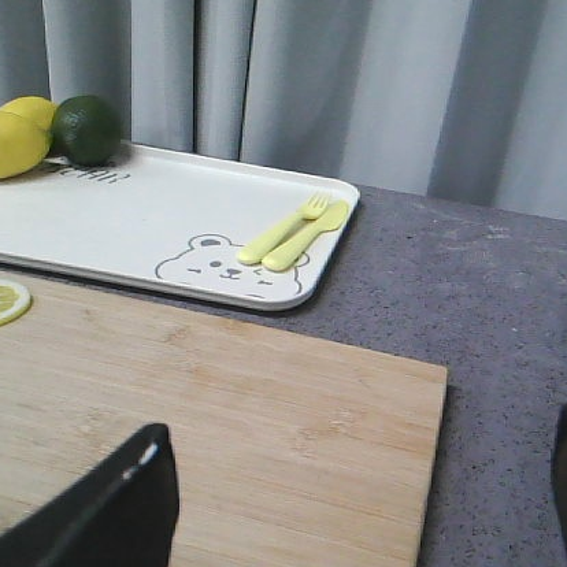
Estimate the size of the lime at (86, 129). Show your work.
Actual span ≈ 6.9 cm
Opposite edges: (86, 95), (86, 165)
Span in pixels = 165 − 95 = 70 px
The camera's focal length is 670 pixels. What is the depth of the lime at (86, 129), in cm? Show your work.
Distance = focal length × actual span ÷ span in pixels = 670 × 6.9 ÷ 70 = 66.0 cm
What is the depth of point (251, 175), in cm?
72.0
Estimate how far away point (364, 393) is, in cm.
39.7
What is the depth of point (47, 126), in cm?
66.5
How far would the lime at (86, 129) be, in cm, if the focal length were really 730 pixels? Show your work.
Distance = focal length × actual span ÷ span in pixels = 730 × 6.9 ÷ 70 = 72.0 cm
